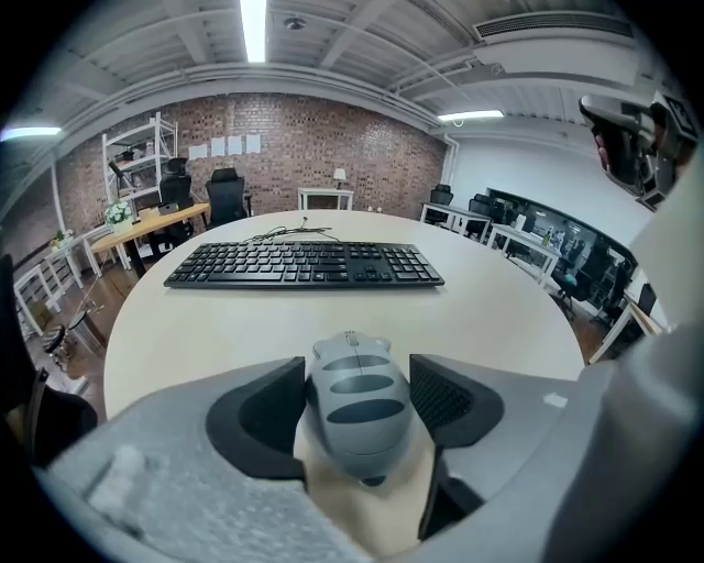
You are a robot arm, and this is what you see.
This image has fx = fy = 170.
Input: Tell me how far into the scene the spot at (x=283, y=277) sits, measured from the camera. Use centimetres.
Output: 21.5
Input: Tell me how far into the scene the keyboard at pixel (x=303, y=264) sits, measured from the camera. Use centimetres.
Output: 24.3
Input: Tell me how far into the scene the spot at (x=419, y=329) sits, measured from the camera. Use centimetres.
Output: 18.0
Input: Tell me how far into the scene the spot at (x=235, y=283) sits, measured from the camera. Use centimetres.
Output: 19.7
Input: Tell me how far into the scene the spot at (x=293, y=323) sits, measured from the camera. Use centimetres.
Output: 17.1
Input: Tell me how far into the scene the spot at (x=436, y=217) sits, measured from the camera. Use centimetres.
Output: 319.2
